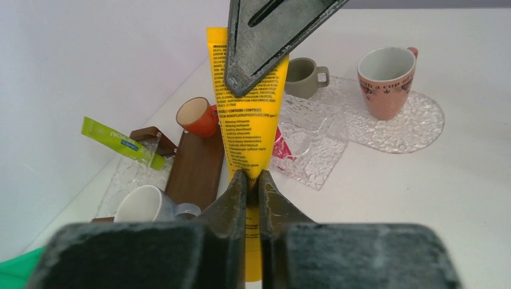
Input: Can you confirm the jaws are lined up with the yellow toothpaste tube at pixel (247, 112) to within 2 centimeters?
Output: no
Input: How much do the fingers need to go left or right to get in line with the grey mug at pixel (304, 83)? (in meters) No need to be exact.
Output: About 0.08 meters right, I think.
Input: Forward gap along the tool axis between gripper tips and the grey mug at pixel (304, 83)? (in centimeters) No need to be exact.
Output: The grey mug at pixel (304, 83): 27 centimeters.
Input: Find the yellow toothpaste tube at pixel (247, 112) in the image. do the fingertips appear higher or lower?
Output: In the image, the fingertips appear lower than the yellow toothpaste tube at pixel (247, 112).
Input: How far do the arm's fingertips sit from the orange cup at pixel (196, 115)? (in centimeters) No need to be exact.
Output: roughly 33 centimeters
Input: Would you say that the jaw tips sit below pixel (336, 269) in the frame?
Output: No.
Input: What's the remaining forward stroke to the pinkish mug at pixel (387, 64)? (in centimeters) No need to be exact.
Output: I'd say 23 centimeters.
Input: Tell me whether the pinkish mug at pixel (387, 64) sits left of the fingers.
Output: no
